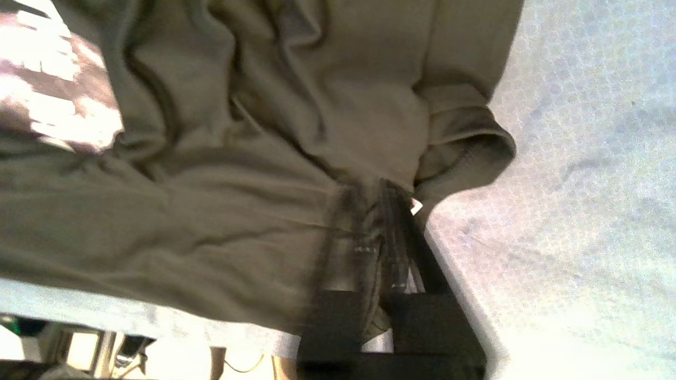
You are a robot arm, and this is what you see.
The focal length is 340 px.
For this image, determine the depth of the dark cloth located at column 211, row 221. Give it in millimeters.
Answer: 202
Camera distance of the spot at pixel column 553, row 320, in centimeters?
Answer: 31
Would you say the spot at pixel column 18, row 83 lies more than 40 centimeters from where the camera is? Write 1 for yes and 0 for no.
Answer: 0
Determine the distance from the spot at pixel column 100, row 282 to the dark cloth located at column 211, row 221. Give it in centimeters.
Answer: 8
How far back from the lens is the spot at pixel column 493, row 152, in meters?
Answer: 0.18
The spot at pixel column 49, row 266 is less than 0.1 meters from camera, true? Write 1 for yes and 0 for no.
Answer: 0
